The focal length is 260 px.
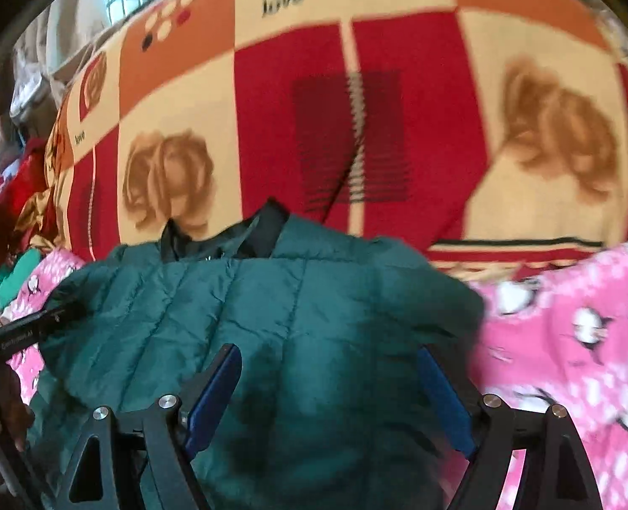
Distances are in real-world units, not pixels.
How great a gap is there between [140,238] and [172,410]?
0.356 m

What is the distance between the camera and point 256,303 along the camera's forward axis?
17.3 cm

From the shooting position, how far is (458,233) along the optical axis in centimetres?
22.0

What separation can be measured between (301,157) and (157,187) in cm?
21.1

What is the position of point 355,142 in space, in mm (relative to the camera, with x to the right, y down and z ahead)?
(38, -109, 232)

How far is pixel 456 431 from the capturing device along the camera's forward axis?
0.061 meters

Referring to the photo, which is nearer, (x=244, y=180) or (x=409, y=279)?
(x=409, y=279)

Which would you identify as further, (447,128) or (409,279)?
(447,128)

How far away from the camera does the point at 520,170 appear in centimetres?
19.4

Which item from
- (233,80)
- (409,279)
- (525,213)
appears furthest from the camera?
(233,80)

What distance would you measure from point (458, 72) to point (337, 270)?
9.14 inches

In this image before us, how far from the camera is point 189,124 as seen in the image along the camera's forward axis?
0.892ft

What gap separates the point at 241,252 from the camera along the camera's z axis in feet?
0.798

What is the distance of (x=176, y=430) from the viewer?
57mm

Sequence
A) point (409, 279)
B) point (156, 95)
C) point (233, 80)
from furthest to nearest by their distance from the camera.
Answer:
1. point (156, 95)
2. point (233, 80)
3. point (409, 279)

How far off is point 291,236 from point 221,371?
16.1cm

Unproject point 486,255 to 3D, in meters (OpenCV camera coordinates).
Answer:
(0.167, -0.003, 0.213)

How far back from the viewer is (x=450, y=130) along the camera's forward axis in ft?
0.667

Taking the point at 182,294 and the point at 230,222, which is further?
the point at 230,222

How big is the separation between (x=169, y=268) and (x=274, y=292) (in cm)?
11.4

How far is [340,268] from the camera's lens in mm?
184

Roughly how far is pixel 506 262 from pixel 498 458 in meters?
0.226

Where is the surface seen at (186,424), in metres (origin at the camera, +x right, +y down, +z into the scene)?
(-0.039, 0.049, 0.059)
